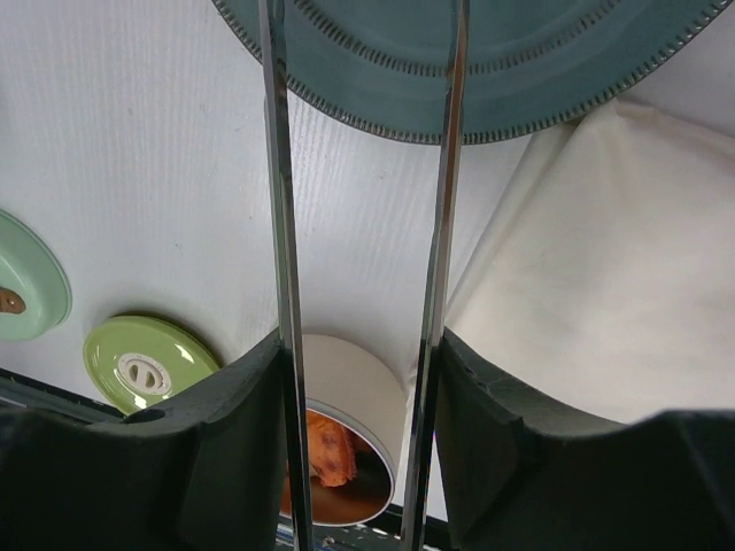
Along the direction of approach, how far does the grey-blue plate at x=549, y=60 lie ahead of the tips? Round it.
About 0.10 meters along the axis.
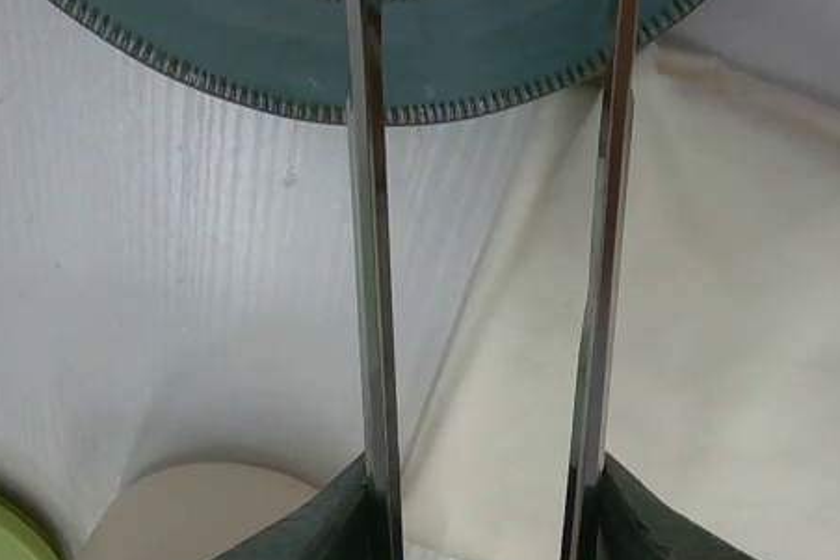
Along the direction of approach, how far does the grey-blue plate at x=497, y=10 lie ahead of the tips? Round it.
About 0.09 meters along the axis.
